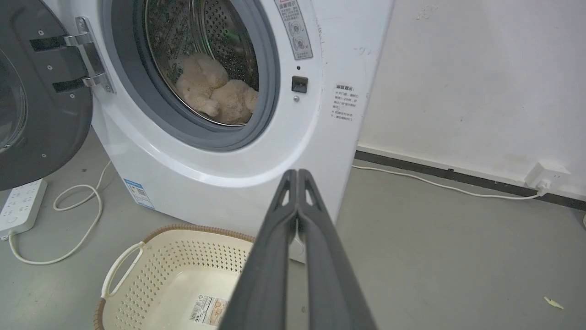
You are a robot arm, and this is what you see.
How far off is pixel 44,209 from whoever took this picture? Round it.
71 cm
closest to cam between pixel 77,271 and pixel 446,61?
pixel 77,271
Estimate how far from the lens pixel 434,38 is. Round it.
64 cm
camera to pixel 466,95 distance pls
Round it.
69 cm
How far back from the lens is pixel 249,231? Round it.
56 cm
Depth of pixel 46,243 from the viewer? Round it.
62 cm
how far is pixel 446,61 from pixel 46,243 in real life
Round it.
130 cm
